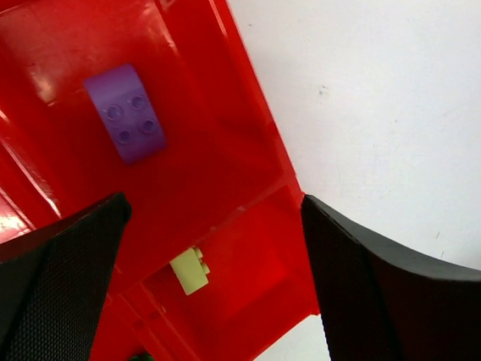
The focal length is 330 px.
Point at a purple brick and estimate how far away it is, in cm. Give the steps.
Position in the image: (117, 91)
Edges: (106, 71), (148, 155)
Span in pixels = √((148 - 106)² + (155 - 71)²) = 94 px
True span ≈ 5.9 cm
Distance from the camera = focal length × true span / span in pixels = 330 × 5.9 / 94 = 20.7 cm
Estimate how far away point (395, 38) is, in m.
0.309
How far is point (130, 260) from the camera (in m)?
0.175
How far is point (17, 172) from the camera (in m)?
0.139
